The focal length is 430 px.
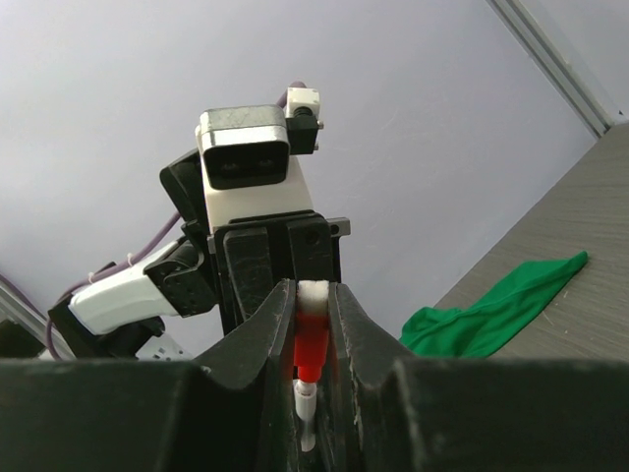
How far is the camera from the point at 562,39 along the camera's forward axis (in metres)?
0.767

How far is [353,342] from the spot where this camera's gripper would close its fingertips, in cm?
6.1

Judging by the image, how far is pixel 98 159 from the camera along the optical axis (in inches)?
29.39

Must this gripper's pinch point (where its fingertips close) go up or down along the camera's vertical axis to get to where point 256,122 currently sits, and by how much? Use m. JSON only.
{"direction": "up", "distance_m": 0.074}

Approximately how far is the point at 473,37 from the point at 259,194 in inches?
28.89

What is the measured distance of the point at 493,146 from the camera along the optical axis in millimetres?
819

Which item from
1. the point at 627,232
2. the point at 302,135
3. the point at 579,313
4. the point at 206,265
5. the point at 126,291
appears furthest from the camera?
the point at 627,232

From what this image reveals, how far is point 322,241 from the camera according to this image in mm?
220

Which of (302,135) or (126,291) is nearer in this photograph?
(302,135)

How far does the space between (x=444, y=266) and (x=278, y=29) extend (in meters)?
0.538

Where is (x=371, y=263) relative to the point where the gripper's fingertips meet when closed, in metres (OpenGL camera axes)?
(0.112, -0.032, -0.664)

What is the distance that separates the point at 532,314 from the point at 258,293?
1.517 feet

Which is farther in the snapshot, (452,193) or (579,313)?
(452,193)

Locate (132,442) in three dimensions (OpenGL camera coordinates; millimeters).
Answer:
(-13, -15, -30)

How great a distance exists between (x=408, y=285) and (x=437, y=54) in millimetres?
438

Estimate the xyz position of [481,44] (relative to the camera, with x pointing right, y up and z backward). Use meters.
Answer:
(0.314, 0.359, -0.795)

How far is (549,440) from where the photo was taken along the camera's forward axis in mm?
30

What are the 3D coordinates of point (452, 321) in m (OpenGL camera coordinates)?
(0.195, -0.120, -0.596)

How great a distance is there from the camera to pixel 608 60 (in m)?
0.721

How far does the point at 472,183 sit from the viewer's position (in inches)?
32.30

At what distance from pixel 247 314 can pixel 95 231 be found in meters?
0.654

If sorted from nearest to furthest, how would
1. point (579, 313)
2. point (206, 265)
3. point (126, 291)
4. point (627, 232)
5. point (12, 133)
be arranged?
point (206, 265), point (126, 291), point (579, 313), point (627, 232), point (12, 133)

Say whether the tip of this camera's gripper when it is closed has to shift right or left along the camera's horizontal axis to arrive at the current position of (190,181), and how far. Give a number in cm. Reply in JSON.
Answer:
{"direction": "left", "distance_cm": 8.6}

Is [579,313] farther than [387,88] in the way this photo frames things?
No

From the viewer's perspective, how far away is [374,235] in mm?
809

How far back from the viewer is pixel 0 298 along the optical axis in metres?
0.737

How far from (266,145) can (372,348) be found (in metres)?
0.139
